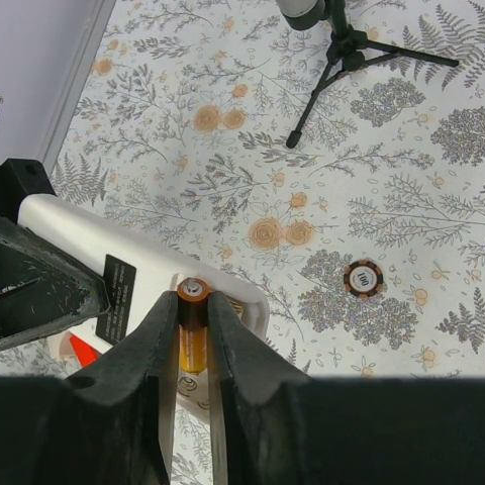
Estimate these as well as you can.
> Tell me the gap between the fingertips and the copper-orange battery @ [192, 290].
10 mm
